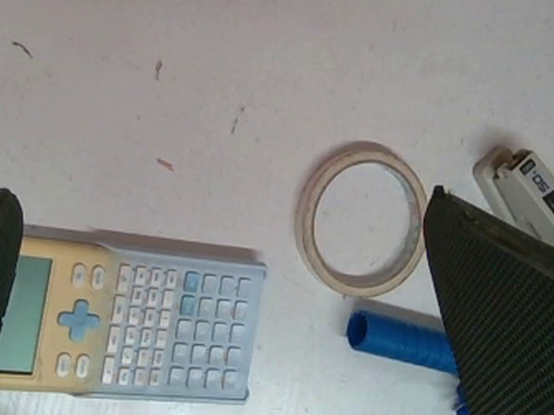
Checking alignment with the calculator: does the arm go left or right?
[A] left
[B] right

[A] left

Teleop check — nudging the hand 5.2 inches forward, would it still be short of the calculator?
[A] No
[B] Yes

[A] No

